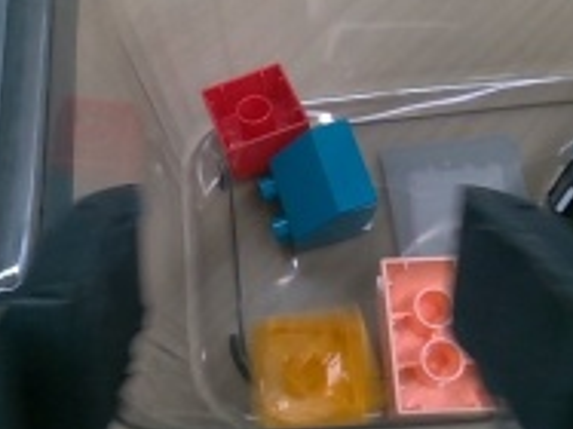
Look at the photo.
Measured from the camera, pixel column 170, row 271 is 24.5 cm away.
The camera's distance to pixel column 246, row 384 comes out to 22.9 cm.
In this image, the depth of pixel column 16, row 268 is roughly 11.0 cm.
Taking depth into account, pixel column 16, row 268 and pixel column 246, row 384 are 13.3 cm apart.
